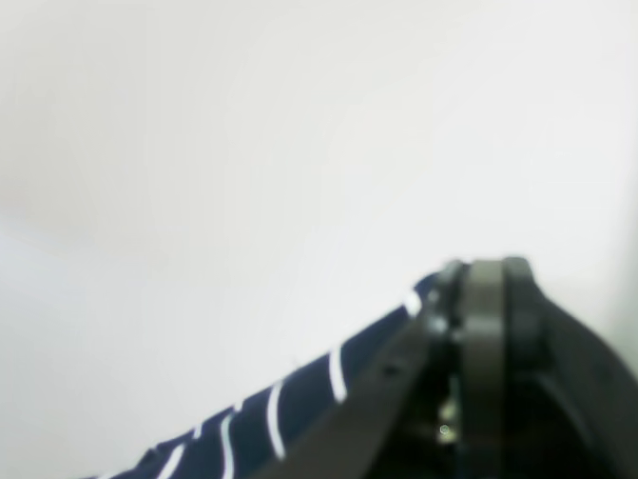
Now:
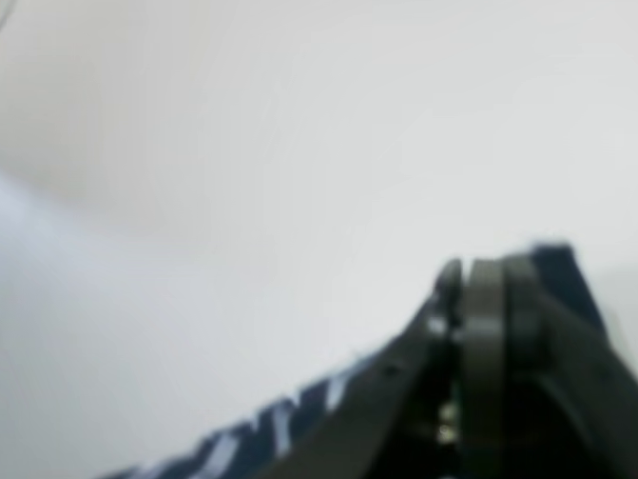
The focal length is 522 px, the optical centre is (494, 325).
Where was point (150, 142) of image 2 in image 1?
[105, 155]
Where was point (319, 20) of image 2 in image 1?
[276, 43]
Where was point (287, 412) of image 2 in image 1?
[241, 421]
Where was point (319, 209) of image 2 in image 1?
[273, 224]
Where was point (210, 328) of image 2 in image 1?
[164, 339]
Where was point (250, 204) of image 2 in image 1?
[206, 218]
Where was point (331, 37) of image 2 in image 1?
[287, 60]
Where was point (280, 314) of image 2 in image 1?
[235, 325]
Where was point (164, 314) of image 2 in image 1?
[118, 326]
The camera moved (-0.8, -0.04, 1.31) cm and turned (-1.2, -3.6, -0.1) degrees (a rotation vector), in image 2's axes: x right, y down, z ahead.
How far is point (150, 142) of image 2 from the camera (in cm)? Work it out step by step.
Match in image 1: (105, 155)
Lens distortion: small
Without the rotation = (105, 155) rotated by (1.2, 3.6, 0.1) degrees = (152, 150)
Disparity in y = 150 − 142 = 8 px, too small to triangulate
Estimated depth ≈ 29.3 cm
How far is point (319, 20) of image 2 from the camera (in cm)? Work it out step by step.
Match in image 1: (276, 43)
Lens distortion: small
Without the rotation = (276, 43) rotated by (1.2, 3.6, 0.1) degrees = (312, 35)
Disparity in y = 35 − 20 = 15 px
Pixels from centre = 35 − 325 = -290 px
Depth = (focal length × move down − pixels from centre × move ahead) / disparity = (522 × (-0.04) − (-290) × 1.31) / 15 = (-20.88 − (-379.9)) / 15 = 359.02 / 15 = 23.9 cm
